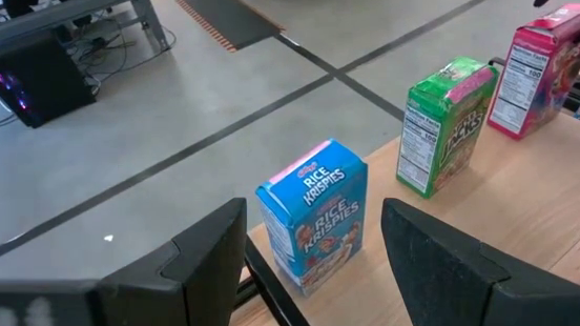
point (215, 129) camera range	2.05m
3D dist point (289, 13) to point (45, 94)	1.99m
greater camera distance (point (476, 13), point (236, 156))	Point (476, 13)
